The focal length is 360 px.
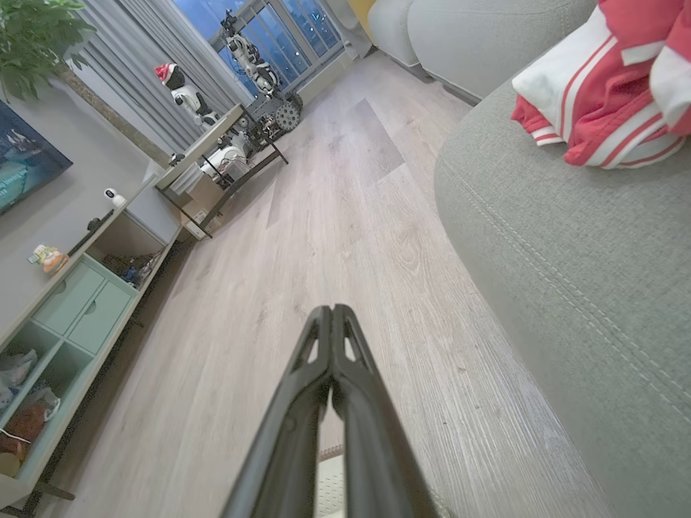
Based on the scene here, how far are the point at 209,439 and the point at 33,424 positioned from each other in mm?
908

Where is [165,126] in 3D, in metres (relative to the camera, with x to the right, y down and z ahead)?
(-1.748, -1.284, 3.409)

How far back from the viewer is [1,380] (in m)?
1.229

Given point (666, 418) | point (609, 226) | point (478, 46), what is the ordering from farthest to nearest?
1. point (478, 46)
2. point (609, 226)
3. point (666, 418)

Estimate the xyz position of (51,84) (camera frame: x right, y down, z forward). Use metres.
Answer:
(-2.207, -1.314, 2.559)

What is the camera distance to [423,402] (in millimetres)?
629

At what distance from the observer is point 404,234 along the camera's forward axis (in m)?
1.006

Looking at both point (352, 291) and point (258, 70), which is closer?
point (352, 291)

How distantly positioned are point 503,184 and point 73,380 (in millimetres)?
1845

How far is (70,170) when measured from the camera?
7.524 ft

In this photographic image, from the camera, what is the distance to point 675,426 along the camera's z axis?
0.165 metres

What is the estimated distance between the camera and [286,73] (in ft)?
11.756

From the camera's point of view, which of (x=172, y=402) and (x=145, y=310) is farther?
(x=145, y=310)

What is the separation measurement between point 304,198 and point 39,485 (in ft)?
4.792

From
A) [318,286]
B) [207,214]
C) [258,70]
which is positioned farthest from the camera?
[258,70]

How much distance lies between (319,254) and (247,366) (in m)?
0.433

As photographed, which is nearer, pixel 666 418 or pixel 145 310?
pixel 666 418

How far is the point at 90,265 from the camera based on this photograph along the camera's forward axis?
1.690m

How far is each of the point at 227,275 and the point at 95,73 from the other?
2.804m

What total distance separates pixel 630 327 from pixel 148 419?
56.45 inches

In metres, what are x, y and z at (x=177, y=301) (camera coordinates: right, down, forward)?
(-0.908, 0.236, 1.908)

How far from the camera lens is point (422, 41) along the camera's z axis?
1.283 metres

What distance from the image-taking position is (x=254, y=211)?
84.03 inches
